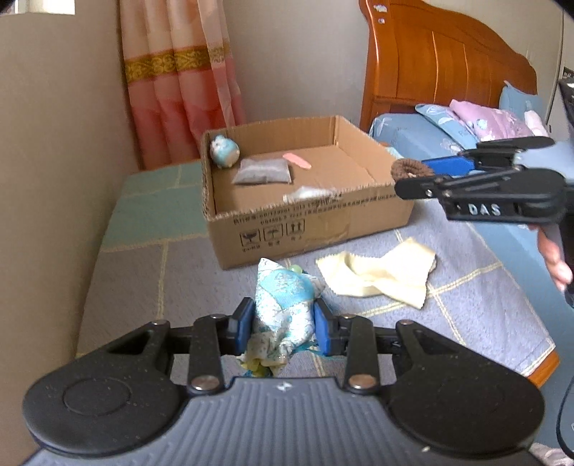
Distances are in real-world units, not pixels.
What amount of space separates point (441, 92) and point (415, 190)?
1.29 metres

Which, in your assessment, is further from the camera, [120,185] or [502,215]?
[120,185]

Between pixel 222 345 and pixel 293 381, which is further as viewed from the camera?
pixel 222 345

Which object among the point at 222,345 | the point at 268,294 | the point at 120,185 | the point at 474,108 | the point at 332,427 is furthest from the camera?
the point at 474,108

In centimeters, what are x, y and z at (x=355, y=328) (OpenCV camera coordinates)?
(2.6, 3.3, 9.4)

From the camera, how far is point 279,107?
1.10 m

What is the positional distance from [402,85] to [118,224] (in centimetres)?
119.7

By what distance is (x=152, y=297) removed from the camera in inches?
10.61

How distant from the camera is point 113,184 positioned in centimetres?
45.0

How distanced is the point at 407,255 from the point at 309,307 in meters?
0.20

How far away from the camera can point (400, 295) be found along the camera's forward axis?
0.26 metres

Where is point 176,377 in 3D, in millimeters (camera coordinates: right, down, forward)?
(-98, 125, 206)

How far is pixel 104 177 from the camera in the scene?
15.90 inches

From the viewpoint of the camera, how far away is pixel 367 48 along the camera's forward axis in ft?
3.17

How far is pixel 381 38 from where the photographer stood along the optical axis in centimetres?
82.8

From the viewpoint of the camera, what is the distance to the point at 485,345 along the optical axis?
0.21 metres

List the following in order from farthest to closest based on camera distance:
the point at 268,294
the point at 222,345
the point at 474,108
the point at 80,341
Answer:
the point at 474,108 → the point at 80,341 → the point at 268,294 → the point at 222,345

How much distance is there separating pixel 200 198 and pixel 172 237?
0.09 m

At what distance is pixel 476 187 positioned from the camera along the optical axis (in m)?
0.13

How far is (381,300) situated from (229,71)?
798 millimetres

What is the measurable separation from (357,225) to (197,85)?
1.931 feet

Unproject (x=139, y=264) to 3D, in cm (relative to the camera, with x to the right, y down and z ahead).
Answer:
(-18.3, 2.9, 30.3)

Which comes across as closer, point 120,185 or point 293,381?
point 293,381
